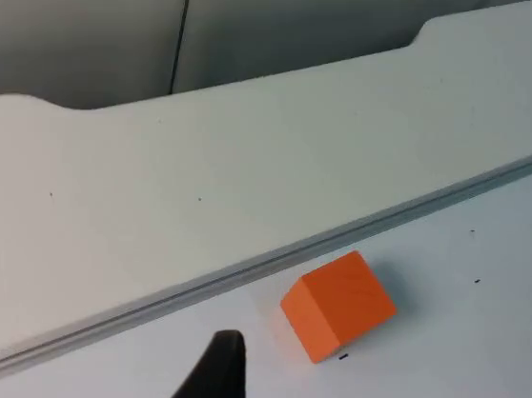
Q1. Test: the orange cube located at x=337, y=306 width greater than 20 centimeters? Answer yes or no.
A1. No.

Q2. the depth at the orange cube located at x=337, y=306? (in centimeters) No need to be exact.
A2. 38

